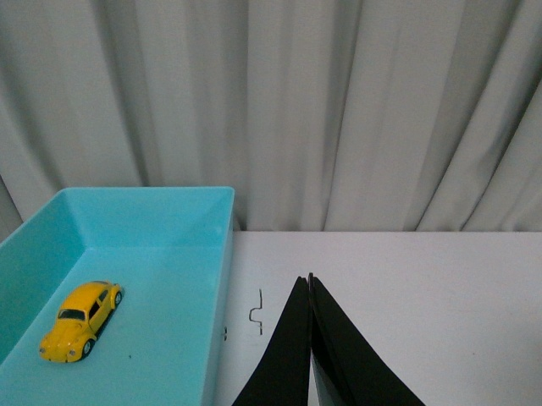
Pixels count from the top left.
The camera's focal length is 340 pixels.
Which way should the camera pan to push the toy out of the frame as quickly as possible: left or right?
right
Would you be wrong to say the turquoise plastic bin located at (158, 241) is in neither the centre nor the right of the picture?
no
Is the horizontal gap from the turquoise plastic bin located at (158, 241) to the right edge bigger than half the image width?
yes
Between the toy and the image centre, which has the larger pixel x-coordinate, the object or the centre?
the centre
